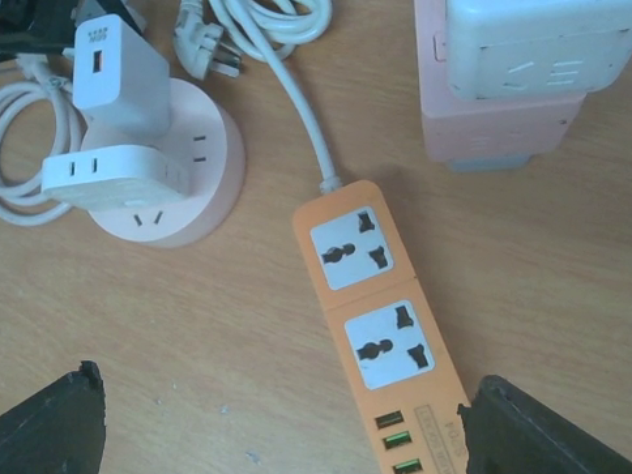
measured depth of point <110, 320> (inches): 12.4
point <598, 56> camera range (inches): 6.2
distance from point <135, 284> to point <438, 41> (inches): 8.8
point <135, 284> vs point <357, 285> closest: point <357, 285>
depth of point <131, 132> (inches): 11.1
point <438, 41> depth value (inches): 8.0
